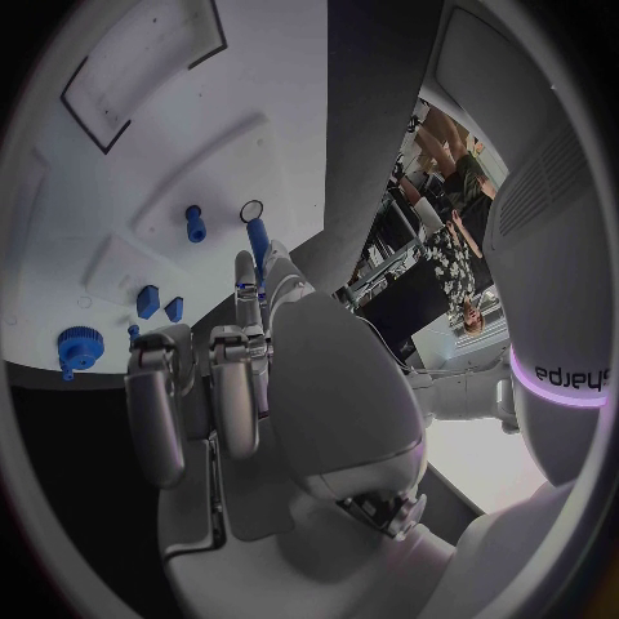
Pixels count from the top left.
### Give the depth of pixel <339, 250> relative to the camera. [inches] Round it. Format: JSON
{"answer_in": 14}

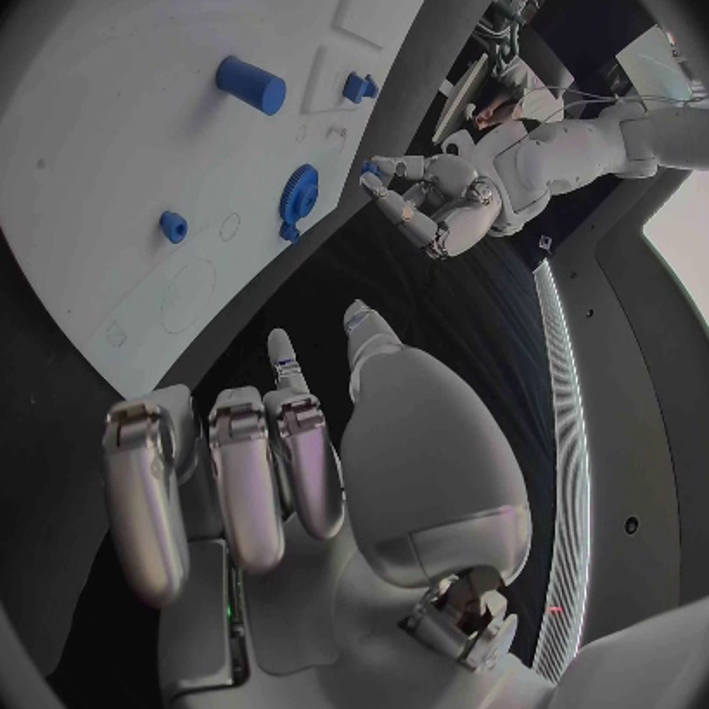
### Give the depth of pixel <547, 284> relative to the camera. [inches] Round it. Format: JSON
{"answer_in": 85}

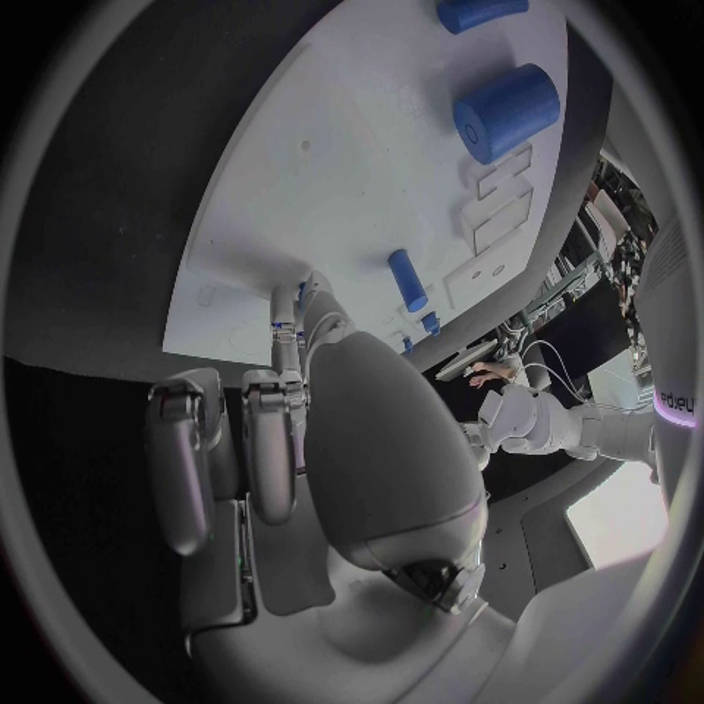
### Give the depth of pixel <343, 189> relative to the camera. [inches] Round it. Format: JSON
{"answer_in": 4}

